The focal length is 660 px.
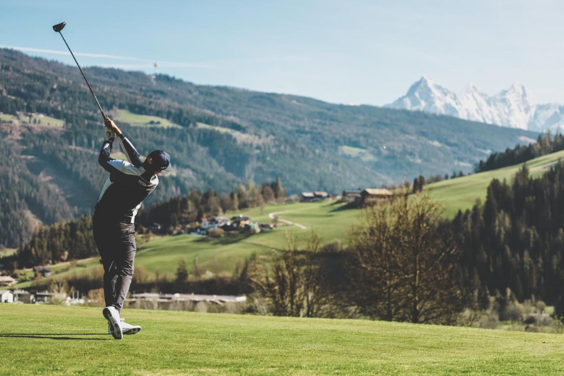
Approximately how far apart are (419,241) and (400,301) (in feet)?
15.6

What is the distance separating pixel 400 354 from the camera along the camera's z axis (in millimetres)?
13539

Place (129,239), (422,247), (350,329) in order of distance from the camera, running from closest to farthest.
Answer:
1. (129,239)
2. (350,329)
3. (422,247)

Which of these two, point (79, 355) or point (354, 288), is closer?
point (79, 355)

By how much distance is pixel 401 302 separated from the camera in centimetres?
4753

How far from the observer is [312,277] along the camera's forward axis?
58.7 metres

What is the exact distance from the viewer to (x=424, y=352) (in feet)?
46.1

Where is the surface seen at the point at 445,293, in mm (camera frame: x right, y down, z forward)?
(11705, 7535, 47031)

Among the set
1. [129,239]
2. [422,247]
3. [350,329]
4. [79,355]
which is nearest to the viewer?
[79,355]

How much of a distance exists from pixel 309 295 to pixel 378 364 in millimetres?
47456

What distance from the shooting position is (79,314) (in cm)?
2395

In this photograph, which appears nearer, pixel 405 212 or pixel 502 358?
pixel 502 358

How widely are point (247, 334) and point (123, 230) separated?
4.14m

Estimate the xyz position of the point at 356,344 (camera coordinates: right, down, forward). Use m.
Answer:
(1.68, 3.53, 14.78)

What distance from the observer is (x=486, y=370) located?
11.6 meters

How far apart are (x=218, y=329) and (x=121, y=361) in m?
5.82

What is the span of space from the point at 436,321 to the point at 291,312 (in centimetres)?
1268

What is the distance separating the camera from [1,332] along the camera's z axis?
46.2 feet

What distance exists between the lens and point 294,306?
58.0m

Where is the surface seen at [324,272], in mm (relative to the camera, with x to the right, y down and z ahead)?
(4205, 8389, 64875)

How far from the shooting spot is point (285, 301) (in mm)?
57938

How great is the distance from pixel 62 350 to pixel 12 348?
892 millimetres

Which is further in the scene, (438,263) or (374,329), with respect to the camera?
(438,263)
